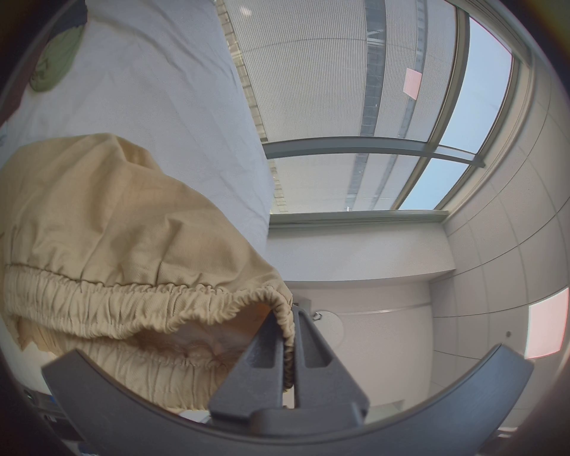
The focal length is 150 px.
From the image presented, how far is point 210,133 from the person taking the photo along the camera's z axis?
51.8cm

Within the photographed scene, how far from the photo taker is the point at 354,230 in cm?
192.9

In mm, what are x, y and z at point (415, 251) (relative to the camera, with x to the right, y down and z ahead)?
(1758, 319, 1670)

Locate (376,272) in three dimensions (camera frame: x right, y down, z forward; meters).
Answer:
(1.129, 0.551, 1.676)

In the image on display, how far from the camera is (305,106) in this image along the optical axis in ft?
3.26

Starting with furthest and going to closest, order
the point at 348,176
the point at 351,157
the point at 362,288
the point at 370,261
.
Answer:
the point at 362,288 → the point at 370,261 → the point at 348,176 → the point at 351,157

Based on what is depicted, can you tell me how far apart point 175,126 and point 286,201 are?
1602 millimetres

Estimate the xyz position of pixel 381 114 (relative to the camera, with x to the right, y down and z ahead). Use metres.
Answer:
(0.798, -0.946, 0.956)

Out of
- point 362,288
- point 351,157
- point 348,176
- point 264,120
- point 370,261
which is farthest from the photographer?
point 362,288

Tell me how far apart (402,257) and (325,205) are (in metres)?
1.23

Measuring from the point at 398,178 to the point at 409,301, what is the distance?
1.91 m

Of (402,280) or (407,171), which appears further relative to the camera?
(402,280)

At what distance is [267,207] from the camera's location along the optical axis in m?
1.32

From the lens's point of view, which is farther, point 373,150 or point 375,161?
point 375,161

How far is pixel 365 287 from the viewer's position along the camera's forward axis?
2121mm

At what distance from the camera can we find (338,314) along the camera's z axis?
80.47 inches

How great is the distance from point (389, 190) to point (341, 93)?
126.4 centimetres

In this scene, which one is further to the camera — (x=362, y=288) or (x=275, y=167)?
(x=362, y=288)

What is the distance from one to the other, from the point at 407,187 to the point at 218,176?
2.00 m

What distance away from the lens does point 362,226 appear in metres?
1.93

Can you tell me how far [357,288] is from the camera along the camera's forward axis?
214.0cm

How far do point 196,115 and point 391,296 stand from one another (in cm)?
292.3

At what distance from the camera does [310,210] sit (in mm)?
2043
